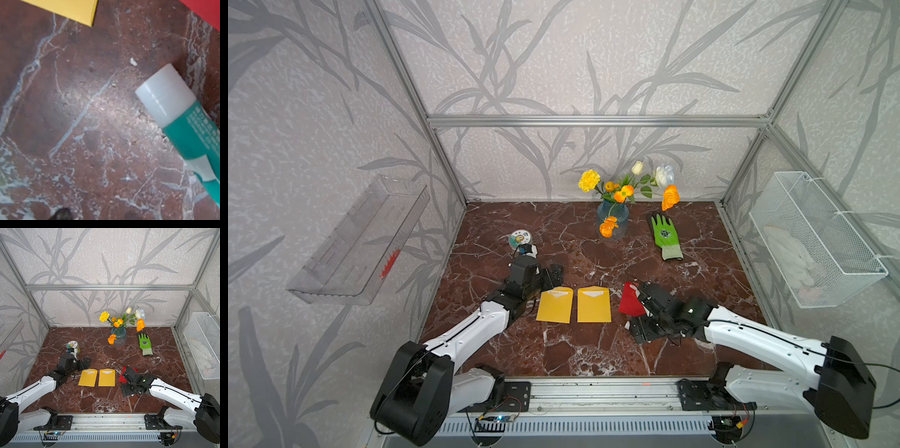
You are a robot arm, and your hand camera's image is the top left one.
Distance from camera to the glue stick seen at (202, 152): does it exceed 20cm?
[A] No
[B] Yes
A
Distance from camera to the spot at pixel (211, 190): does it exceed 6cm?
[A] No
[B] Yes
B
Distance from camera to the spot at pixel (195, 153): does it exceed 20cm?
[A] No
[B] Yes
A
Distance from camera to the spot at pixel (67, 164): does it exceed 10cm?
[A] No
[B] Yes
B
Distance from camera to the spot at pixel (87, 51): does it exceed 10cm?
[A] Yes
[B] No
A
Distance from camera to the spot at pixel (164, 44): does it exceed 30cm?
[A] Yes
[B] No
B
